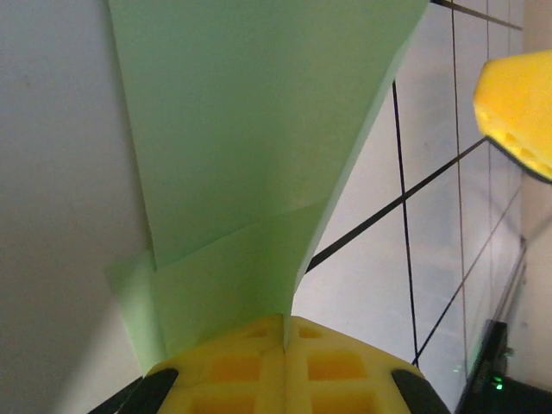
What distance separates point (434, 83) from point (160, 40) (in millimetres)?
179

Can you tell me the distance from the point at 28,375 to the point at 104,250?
0.082 ft

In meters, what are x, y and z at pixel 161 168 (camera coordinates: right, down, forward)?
(-0.026, -0.009, 0.078)

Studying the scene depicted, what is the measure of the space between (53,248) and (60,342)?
0.060 feet

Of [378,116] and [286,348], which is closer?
[286,348]

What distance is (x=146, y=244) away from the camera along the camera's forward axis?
76mm

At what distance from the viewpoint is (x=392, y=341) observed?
0.579 feet

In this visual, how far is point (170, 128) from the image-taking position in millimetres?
79

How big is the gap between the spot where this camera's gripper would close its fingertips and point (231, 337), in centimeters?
2.0

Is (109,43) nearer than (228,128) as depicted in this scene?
Yes

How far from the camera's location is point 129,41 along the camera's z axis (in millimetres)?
71

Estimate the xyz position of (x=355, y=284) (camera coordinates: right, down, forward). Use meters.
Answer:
(0.035, 0.032, 0.145)

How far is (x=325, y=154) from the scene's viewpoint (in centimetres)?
12.6

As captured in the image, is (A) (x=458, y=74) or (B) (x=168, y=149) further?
(A) (x=458, y=74)

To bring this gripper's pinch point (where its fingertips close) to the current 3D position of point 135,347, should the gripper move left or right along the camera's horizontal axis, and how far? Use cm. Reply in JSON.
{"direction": "left", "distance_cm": 3.2}

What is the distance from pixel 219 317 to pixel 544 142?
140 mm

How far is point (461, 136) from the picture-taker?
0.811 ft

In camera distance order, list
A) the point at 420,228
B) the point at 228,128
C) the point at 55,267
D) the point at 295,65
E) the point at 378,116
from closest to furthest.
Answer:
the point at 55,267 → the point at 228,128 → the point at 295,65 → the point at 378,116 → the point at 420,228

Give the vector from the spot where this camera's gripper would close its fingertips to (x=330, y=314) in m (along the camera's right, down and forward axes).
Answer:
(0.020, 0.007, 0.039)

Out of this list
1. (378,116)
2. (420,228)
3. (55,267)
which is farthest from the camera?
(420,228)

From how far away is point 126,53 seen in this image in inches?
2.76

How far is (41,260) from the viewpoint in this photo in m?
0.061

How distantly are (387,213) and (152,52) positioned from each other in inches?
5.00

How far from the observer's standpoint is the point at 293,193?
0.371ft

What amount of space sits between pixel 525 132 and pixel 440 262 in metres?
0.116

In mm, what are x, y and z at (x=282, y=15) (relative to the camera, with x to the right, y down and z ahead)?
(2, -59, 104)

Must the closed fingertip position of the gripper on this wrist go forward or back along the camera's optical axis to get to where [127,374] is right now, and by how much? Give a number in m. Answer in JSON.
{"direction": "back", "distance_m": 0.020}
